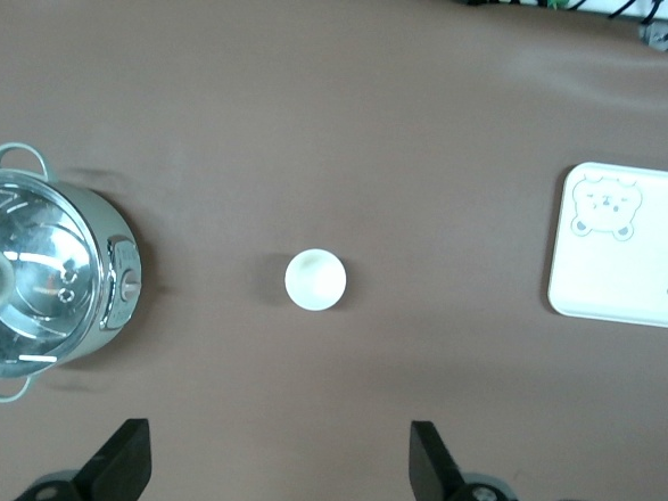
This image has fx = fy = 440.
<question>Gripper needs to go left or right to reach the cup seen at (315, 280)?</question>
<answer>right</answer>
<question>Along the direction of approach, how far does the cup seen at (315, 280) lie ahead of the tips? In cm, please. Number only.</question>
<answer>41.9</answer>
